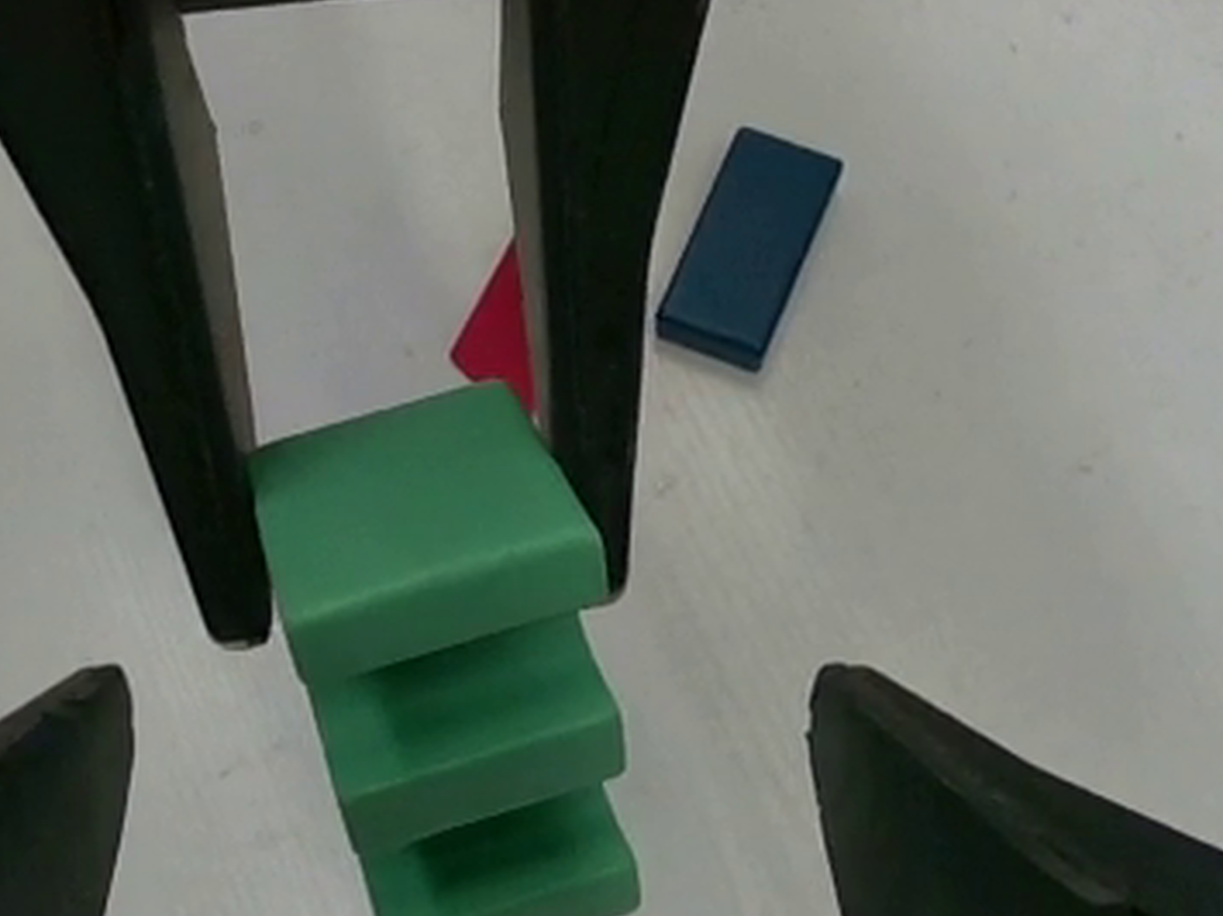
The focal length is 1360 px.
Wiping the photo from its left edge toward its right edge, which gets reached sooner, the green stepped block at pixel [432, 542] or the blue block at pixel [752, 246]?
The green stepped block

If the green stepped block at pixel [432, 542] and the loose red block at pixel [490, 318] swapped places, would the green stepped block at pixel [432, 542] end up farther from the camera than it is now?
Yes

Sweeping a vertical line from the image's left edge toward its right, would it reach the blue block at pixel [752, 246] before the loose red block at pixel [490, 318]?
No

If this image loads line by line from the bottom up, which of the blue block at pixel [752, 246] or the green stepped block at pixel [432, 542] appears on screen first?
The green stepped block

